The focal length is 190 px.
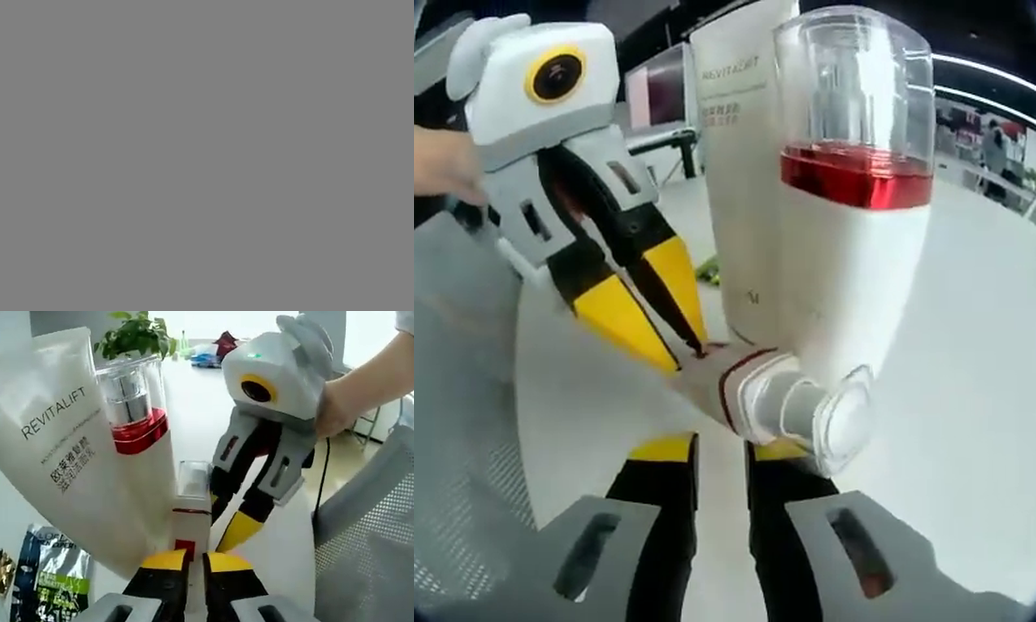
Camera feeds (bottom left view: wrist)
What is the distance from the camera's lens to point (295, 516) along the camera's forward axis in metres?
0.206

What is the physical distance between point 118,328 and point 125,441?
2.831ft

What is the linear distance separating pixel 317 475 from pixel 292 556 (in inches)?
62.59

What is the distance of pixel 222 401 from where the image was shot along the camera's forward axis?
47.4 centimetres

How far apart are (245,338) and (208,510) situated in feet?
7.727

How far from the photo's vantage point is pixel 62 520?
0.168 ft

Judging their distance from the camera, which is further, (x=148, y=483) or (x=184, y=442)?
(x=184, y=442)

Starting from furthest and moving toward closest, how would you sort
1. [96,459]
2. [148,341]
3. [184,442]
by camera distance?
[148,341] → [184,442] → [96,459]

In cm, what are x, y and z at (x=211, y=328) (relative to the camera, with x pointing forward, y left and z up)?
(180.1, -9.8, 165.9)

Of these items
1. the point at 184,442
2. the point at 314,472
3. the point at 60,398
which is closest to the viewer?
the point at 60,398

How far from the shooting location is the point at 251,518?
0.140 metres

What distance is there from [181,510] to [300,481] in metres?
0.094

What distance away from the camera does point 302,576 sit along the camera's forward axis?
5.82 inches

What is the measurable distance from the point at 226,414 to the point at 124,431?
352mm

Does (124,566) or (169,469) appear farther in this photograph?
(169,469)

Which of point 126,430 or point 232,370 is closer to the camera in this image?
point 126,430

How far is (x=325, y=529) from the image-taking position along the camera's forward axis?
0.611ft

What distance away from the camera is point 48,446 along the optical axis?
0.137ft

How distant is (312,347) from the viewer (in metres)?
0.090

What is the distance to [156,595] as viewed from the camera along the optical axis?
0.060 metres

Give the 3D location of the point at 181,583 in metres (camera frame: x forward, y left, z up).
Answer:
(0.072, 0.010, -0.054)

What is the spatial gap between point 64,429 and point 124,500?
2.00 inches

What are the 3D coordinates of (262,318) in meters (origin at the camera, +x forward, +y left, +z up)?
(1.594, -0.699, 1.722)
